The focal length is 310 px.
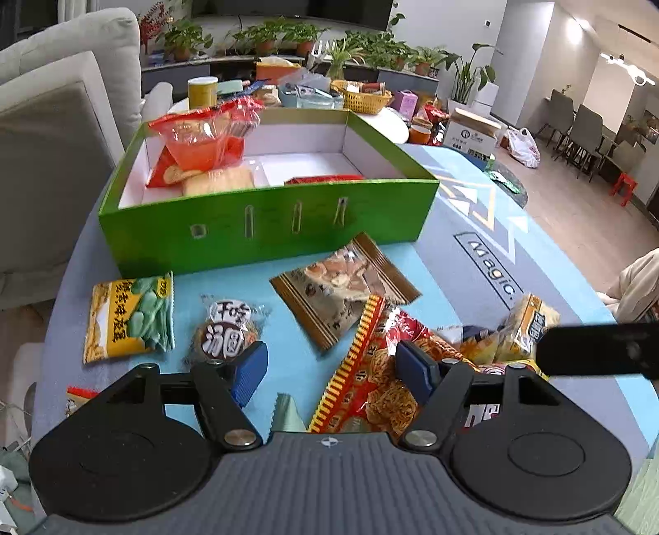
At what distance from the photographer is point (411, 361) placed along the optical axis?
116 millimetres

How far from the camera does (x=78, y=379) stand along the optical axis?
0.144m

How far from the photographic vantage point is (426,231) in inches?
12.15

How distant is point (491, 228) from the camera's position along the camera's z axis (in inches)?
13.39

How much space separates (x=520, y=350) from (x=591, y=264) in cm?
197.2

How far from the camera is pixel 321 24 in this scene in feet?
5.920

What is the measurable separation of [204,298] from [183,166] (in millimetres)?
148

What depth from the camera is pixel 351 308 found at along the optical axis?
0.203 meters

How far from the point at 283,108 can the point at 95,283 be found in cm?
28.9

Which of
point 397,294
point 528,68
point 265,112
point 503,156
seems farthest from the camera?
point 528,68

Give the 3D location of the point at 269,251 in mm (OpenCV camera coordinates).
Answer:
(-47, -19, 238)

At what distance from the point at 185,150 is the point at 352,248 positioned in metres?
0.178

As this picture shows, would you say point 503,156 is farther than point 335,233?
Yes

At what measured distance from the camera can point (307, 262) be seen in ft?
0.822

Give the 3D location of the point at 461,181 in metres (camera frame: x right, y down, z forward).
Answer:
(0.199, -0.142, 0.419)

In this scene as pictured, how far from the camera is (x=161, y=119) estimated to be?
221 mm

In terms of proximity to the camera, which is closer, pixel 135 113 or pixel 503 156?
pixel 135 113

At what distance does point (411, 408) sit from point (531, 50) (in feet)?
14.643

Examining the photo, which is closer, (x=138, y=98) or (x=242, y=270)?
(x=242, y=270)

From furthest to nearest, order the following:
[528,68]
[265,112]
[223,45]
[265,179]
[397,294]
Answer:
1. [528,68]
2. [223,45]
3. [265,112]
4. [265,179]
5. [397,294]

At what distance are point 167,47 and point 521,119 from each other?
13.557ft

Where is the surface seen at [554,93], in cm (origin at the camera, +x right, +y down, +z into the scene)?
(291.7, -237.9, 266.8)

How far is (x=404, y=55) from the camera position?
2.058m
